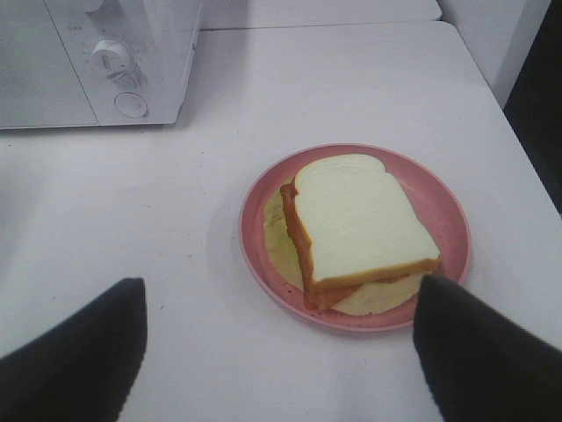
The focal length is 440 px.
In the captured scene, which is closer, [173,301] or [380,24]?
[173,301]

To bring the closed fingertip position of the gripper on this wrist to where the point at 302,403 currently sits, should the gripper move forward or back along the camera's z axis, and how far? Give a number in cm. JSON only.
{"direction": "forward", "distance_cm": 21.3}

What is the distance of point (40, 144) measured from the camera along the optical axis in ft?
1.757

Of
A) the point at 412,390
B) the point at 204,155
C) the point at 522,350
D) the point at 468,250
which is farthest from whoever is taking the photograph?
the point at 204,155

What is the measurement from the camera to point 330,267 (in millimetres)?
350

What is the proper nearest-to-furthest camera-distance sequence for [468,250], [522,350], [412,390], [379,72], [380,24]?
[522,350] → [412,390] → [468,250] → [379,72] → [380,24]

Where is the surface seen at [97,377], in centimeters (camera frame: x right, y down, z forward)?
(-3.7, 3.7, 8.9)

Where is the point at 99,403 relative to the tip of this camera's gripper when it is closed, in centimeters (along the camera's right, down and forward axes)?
(-3.7, 1.2, -3.0)

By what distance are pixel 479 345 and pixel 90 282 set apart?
1.277ft

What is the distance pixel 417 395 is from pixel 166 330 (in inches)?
8.18

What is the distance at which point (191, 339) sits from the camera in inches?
14.49

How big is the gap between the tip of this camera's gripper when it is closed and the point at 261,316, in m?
0.270

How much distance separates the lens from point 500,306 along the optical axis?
380 millimetres

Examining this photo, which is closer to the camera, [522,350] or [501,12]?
[522,350]

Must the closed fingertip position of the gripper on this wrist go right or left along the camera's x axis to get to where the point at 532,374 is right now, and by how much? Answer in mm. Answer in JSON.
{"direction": "right", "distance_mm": 41}

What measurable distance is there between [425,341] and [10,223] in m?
0.468

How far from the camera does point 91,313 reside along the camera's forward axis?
0.094m

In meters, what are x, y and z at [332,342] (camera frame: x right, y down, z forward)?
(0.042, 0.122, 0.362)

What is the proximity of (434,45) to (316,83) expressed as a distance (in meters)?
0.197

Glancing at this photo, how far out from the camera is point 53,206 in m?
0.471

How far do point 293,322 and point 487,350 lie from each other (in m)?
0.301

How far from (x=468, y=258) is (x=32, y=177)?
46.4 centimetres

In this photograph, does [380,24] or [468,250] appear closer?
[468,250]

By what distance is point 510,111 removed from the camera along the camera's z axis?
61.3 centimetres

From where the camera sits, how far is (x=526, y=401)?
73 millimetres

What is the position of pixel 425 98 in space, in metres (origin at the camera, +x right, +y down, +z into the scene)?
(0.186, -0.124, 0.569)

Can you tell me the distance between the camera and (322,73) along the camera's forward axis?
0.612 m
